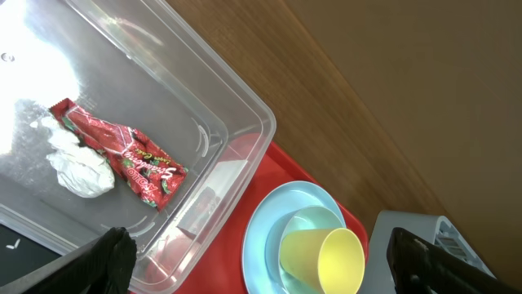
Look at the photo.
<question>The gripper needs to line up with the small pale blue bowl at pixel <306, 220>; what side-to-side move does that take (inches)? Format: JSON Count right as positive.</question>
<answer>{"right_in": 2.4}</answer>
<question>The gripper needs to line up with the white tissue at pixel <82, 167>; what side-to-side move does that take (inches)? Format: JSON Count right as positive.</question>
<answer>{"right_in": -6.0}</answer>
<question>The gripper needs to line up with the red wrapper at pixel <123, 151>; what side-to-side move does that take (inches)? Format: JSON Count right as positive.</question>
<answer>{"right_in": -5.4}</answer>
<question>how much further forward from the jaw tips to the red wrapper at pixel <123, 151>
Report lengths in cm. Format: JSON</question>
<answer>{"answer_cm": 16.3}</answer>
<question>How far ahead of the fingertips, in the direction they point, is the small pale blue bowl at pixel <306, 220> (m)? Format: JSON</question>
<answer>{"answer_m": 0.213}</answer>
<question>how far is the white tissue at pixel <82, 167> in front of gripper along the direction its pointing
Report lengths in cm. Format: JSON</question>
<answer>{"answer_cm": 12.4}</answer>
